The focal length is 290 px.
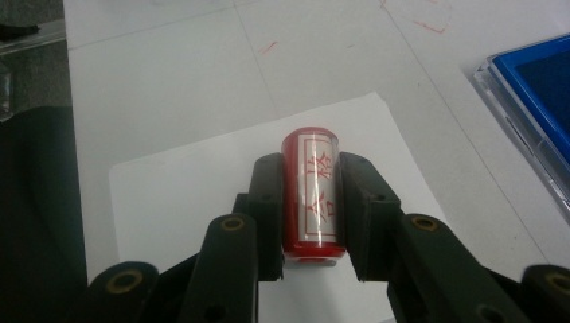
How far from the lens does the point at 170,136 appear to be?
156 millimetres

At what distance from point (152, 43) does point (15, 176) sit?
0.516 feet

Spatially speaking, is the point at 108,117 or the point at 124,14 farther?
the point at 124,14

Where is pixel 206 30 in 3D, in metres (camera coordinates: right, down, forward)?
(-0.049, -0.082, 0.183)

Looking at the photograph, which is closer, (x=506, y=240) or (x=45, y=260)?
(x=506, y=240)

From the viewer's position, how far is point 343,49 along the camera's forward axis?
6.98 inches

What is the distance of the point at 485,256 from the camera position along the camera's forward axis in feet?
0.438

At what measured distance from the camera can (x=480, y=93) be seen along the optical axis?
0.165 meters

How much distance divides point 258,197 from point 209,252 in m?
0.021

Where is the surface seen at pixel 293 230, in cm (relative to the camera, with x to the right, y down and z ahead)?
(0.3, 2.1, 8.6)

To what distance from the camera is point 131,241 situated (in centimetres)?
13.6

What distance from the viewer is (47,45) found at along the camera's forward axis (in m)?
1.041

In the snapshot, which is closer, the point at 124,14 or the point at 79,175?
the point at 79,175

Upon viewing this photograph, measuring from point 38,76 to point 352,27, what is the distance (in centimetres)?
122.2

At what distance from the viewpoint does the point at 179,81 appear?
0.169 meters

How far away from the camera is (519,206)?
0.142 metres

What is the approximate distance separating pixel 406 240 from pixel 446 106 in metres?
0.125

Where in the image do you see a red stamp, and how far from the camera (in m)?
(309, 189), 0.090 m
